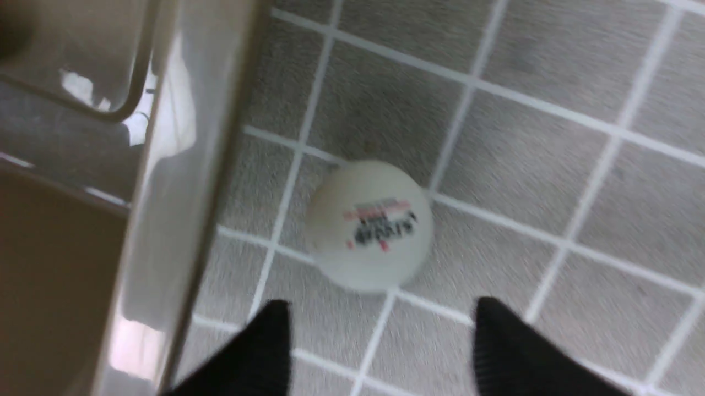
- distance camera to the point at (688, 359): 174 mm
- point-to-point distance the point at (354, 93)–the point at (217, 240): 74 mm
- spatial distance the point at (434, 364) to the point at (688, 359): 87 mm
